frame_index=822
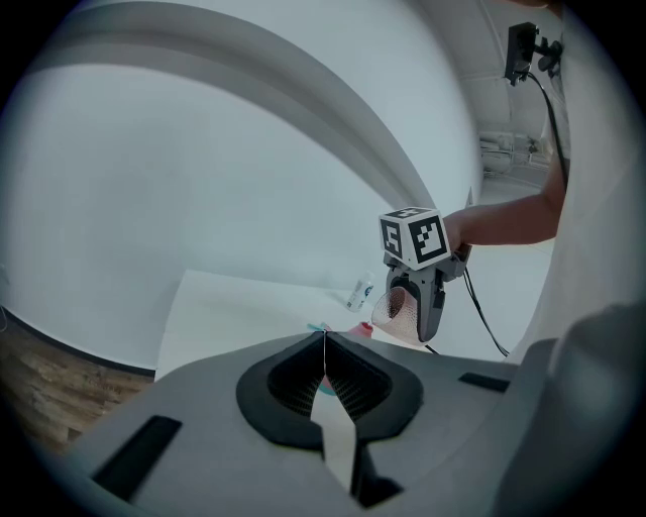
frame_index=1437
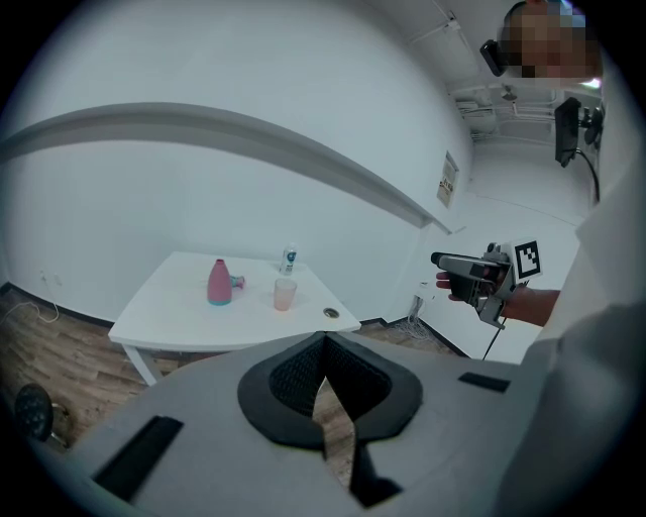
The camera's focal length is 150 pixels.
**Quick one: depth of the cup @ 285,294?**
about 50.3 cm

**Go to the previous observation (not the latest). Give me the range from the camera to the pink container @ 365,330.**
about 24.2 cm

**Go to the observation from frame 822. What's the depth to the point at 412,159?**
about 57.7 cm

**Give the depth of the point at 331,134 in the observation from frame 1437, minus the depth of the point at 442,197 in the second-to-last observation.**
-18.9 cm

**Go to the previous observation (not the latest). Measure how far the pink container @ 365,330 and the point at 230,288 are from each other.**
about 40.1 cm

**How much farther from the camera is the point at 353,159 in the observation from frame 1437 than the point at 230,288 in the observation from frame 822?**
37.7 cm

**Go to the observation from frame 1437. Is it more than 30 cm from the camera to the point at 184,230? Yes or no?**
yes

